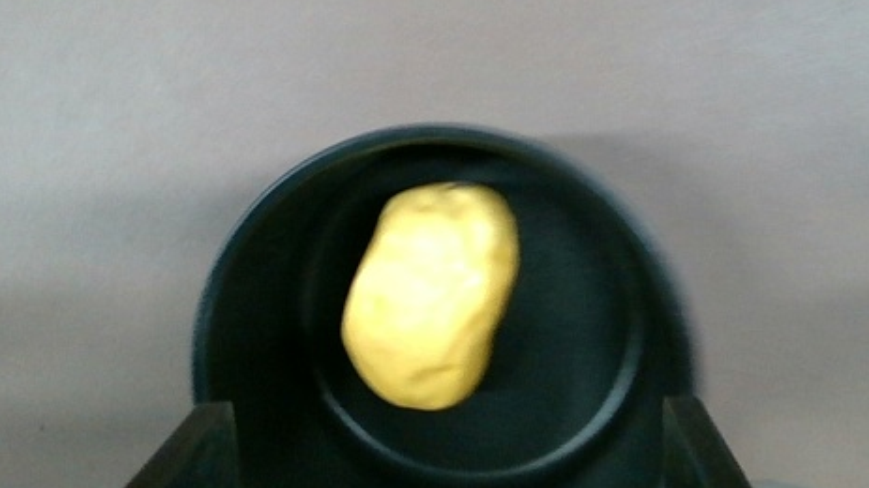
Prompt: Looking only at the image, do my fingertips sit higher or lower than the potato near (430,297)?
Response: Lower

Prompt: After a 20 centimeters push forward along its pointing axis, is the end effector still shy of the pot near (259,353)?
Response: No

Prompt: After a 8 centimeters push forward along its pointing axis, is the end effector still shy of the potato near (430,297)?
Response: Yes

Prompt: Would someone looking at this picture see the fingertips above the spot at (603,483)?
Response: Yes

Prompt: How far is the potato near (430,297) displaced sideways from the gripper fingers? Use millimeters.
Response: Left: 13 millimeters

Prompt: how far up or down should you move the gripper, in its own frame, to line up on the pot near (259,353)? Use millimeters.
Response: Down: 37 millimeters

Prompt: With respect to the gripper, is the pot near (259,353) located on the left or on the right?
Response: Left

